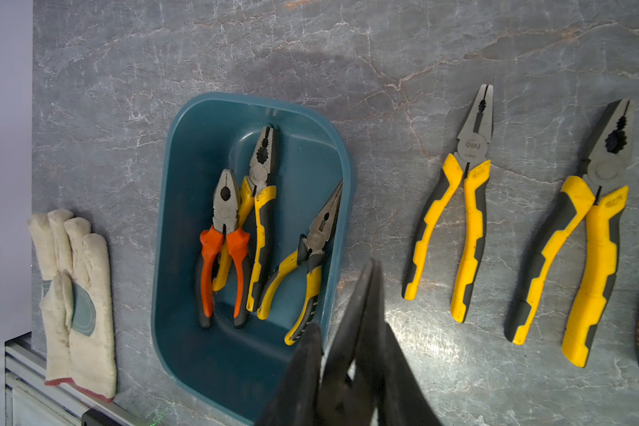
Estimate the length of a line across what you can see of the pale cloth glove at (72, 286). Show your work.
Actual span ~ 24.9 cm
Edges: (64, 209), (84, 392)
Span in pixels = sqrt((84 - 64)**2 + (392 - 209)**2) = 184 px
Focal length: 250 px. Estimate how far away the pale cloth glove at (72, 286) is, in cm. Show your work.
Depth = focal length * actual span / span in pixels = 250 * 24.9 / 184 = 33.8 cm
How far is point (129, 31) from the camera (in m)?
0.298
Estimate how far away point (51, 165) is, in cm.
35.8
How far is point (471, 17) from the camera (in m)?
0.197
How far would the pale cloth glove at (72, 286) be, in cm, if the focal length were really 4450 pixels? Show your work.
Depth = focal length * actual span / span in pixels = 4450 * 24.9 / 184 = 602.2 cm
